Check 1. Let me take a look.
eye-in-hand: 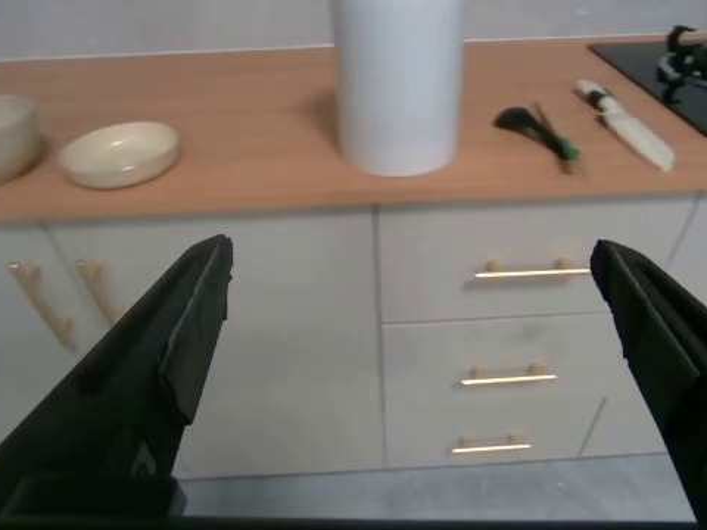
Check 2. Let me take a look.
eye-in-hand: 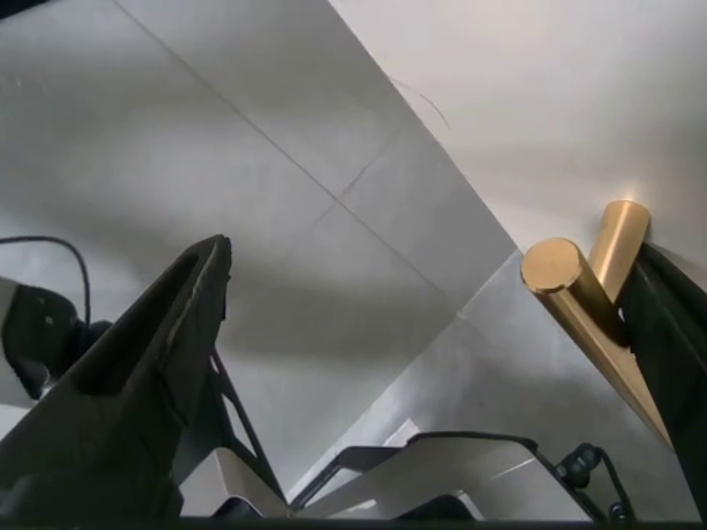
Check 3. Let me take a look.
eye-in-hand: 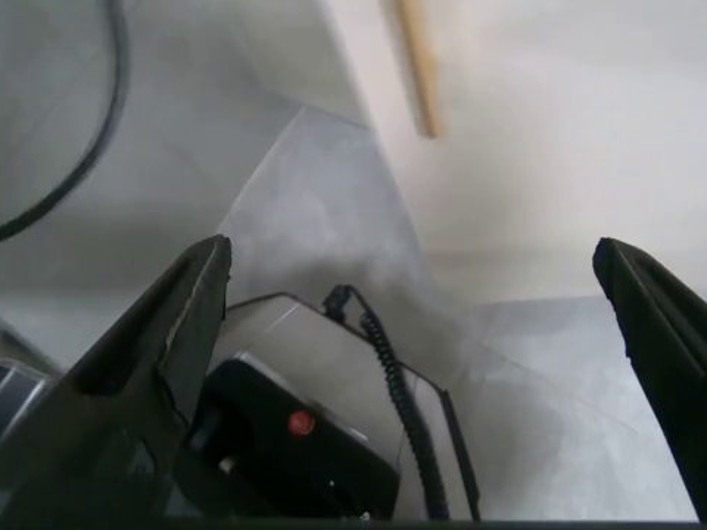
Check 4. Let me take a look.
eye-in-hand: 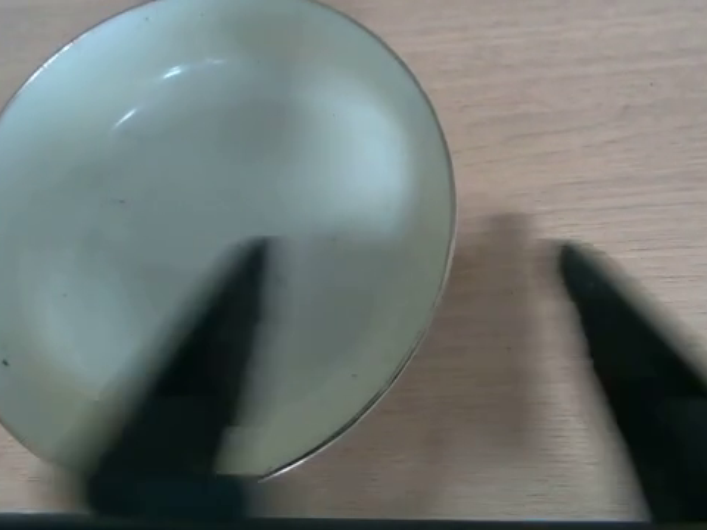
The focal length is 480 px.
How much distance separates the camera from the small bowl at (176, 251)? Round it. Around 7in
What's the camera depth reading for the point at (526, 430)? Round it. Around 5in
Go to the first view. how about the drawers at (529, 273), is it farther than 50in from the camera No
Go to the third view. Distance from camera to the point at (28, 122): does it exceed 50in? No
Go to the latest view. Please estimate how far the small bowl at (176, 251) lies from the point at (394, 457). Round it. Around 4in
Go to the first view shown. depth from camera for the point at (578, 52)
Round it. Around 32in
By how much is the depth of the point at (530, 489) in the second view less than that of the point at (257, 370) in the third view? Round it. 5in
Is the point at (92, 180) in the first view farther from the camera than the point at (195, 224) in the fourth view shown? Yes
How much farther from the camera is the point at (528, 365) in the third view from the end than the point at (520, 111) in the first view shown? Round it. 9in
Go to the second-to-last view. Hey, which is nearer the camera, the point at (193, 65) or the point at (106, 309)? The point at (193, 65)
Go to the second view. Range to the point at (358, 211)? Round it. Around 26in
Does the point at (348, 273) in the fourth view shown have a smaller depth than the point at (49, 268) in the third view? Yes
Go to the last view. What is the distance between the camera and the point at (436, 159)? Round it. Around 6in
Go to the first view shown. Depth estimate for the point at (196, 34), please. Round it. Around 36in
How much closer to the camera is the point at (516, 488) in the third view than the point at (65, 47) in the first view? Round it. 11in
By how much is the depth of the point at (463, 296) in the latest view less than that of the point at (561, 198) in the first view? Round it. 14in
